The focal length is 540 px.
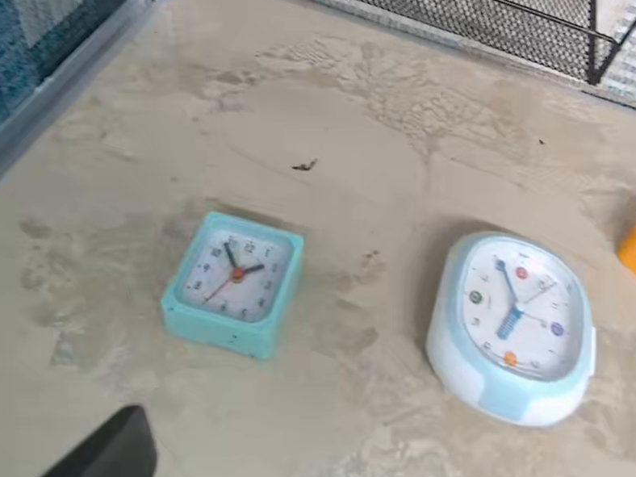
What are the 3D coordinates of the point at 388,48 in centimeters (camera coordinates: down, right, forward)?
(-16.6, 6.5, 48.1)

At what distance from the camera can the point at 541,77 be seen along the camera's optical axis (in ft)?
1.583

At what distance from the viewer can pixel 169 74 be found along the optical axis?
0.434 m

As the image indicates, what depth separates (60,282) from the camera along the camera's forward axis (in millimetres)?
341

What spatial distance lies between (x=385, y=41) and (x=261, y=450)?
1.100ft

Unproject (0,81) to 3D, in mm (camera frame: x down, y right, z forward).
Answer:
(-113, -227, 441)

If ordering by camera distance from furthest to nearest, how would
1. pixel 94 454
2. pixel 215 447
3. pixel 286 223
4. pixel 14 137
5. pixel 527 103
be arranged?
pixel 527 103, pixel 14 137, pixel 286 223, pixel 215 447, pixel 94 454

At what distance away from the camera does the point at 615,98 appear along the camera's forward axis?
49.4 centimetres

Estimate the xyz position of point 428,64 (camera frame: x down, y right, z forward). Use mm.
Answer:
(-151, 102, 475)

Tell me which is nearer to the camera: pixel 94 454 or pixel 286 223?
pixel 94 454

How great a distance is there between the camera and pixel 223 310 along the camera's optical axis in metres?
0.306

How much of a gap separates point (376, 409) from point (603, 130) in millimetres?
317

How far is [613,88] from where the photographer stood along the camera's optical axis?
48.6 cm

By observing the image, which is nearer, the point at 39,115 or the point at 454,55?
the point at 39,115

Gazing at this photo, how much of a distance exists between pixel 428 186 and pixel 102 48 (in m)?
0.275

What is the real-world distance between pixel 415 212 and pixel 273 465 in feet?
0.554

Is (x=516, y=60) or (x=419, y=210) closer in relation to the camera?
(x=419, y=210)

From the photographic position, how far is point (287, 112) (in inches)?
16.72

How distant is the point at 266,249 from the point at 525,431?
0.569ft

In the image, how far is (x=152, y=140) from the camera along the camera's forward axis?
39.8cm

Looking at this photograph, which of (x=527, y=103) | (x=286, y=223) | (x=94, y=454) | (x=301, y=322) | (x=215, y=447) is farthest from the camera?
(x=527, y=103)

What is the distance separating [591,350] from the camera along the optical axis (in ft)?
0.977

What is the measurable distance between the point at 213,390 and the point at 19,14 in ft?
1.002
